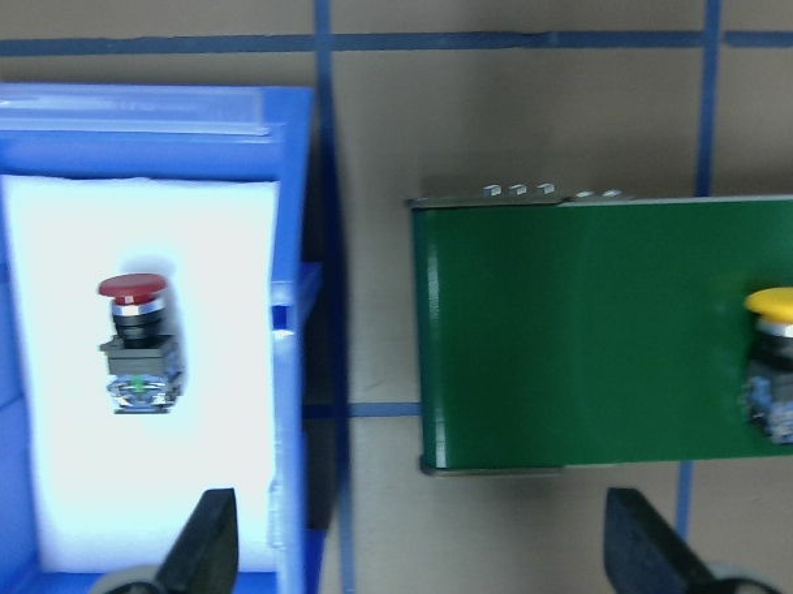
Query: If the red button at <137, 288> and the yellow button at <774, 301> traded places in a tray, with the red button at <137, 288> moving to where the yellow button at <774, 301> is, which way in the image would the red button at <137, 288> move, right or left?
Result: right
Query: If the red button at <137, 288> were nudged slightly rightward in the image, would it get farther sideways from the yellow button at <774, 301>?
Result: no
